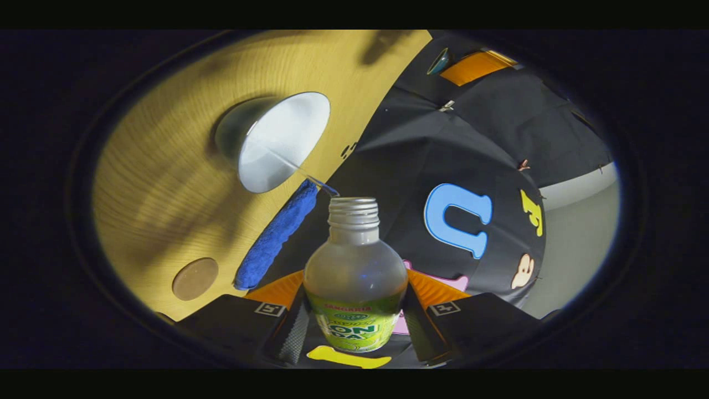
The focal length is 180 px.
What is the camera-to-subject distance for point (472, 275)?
46.6cm

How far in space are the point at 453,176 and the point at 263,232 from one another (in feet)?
1.995

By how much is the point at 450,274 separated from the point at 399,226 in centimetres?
25.2

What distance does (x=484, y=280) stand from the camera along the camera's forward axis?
45.9cm

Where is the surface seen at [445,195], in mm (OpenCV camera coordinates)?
(305, -32, 539)

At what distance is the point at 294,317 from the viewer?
69mm

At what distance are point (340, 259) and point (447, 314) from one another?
0.070 meters

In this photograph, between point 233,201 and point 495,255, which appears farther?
point 495,255

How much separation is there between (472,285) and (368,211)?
0.625m

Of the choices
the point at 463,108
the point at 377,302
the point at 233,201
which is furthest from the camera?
the point at 463,108

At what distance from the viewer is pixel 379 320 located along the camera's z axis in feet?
0.297

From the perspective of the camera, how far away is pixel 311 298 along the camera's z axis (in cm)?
9.7

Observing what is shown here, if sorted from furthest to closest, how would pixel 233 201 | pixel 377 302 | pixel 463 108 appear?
pixel 463 108, pixel 233 201, pixel 377 302

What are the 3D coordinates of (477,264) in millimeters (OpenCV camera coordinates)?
(438, 243, 483)

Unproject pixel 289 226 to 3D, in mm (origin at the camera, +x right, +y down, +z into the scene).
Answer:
(-153, 58, 380)

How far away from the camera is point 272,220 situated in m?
0.337

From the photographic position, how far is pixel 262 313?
0.063 m

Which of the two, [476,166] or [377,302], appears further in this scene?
[476,166]

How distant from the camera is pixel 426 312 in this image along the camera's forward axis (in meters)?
0.071

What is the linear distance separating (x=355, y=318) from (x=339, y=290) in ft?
0.092

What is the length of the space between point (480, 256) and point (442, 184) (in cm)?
33.3

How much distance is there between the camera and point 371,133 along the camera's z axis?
630 mm

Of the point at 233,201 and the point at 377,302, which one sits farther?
the point at 233,201
